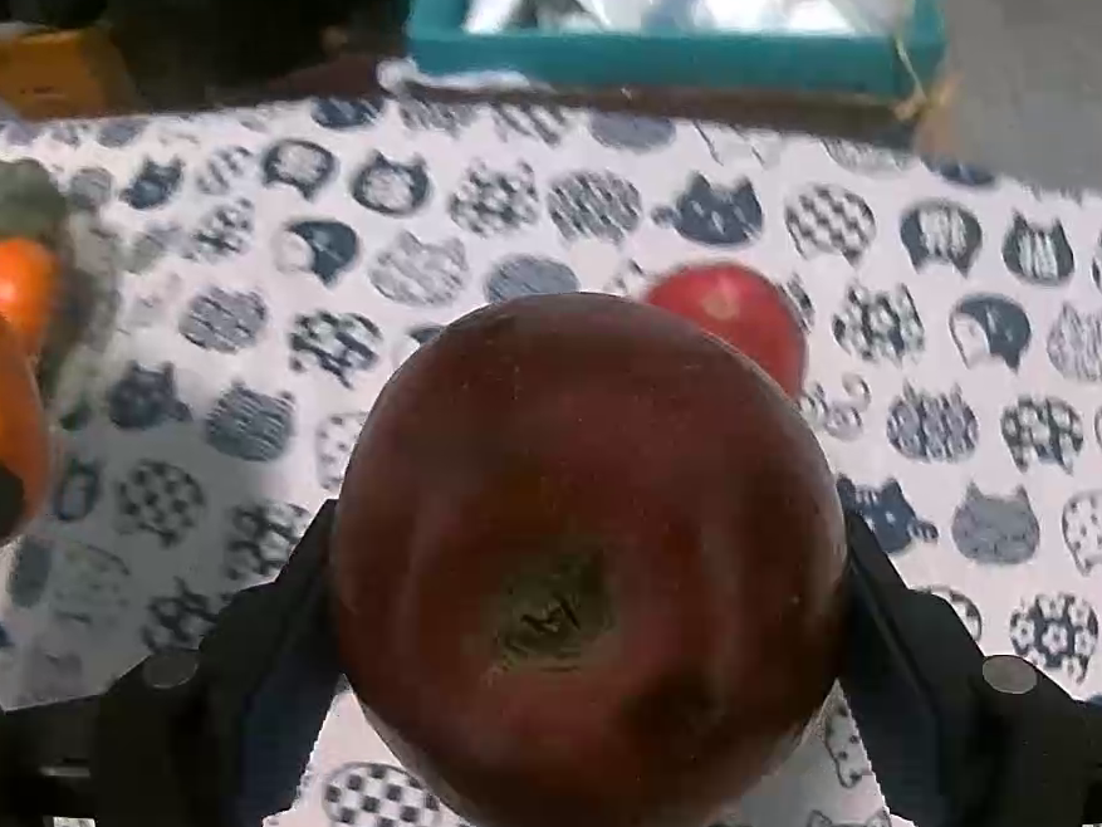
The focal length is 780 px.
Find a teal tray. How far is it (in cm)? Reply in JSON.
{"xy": [778, 62], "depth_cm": 45.0}
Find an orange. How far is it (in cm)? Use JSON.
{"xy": [16, 272], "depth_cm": 29.9}
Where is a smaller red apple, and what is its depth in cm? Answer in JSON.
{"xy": [721, 299], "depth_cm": 26.4}
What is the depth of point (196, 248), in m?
0.329
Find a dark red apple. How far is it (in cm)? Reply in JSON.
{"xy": [589, 549], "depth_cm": 7.9}
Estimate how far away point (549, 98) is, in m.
0.485
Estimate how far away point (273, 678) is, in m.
0.076
